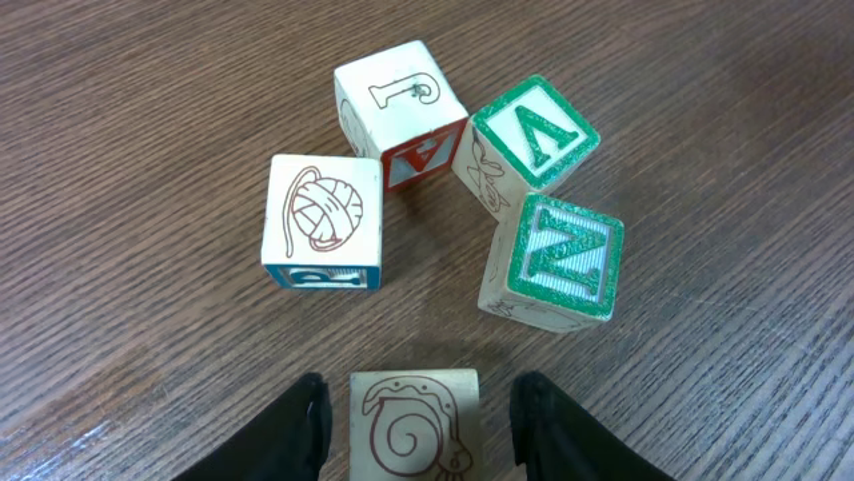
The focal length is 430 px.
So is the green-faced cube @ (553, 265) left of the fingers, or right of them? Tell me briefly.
With the gripper as reference, the green-faced cube @ (553, 265) sits to the right.
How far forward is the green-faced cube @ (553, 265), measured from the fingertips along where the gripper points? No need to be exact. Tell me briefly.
The along-axis distance from the fingertips to the green-faced cube @ (553, 265) works out to 1 in.
